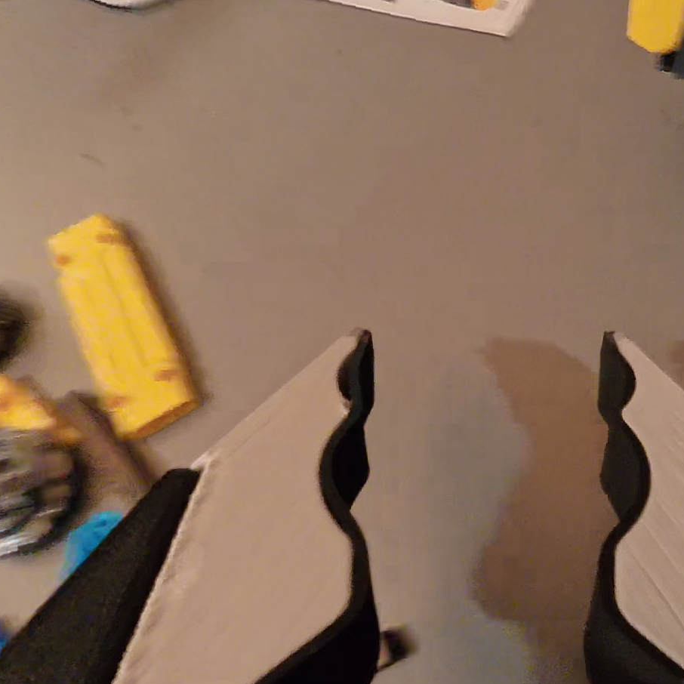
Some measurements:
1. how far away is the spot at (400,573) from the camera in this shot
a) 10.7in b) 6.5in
b) 6.5in
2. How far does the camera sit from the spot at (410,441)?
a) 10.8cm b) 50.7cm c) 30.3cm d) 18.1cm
d) 18.1cm
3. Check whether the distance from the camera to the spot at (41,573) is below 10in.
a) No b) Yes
b) Yes
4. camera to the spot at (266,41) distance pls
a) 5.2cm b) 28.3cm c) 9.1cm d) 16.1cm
b) 28.3cm
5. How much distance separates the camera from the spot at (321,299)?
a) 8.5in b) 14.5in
a) 8.5in
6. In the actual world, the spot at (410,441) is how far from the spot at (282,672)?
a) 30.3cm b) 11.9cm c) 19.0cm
b) 11.9cm
